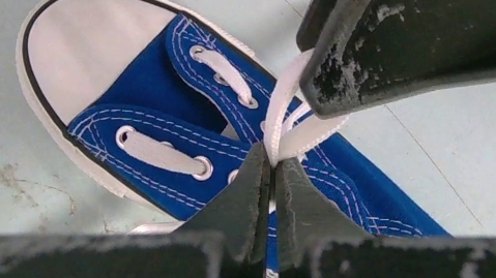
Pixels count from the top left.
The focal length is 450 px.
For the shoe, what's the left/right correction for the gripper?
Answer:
Close to 5.3 cm left.
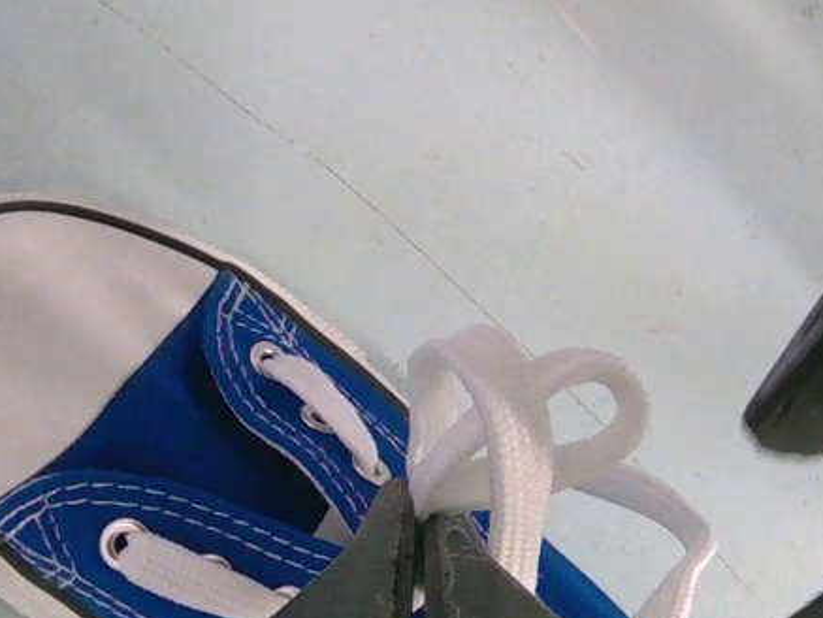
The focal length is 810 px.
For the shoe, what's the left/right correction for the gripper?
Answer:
Close to 5.4 cm left.
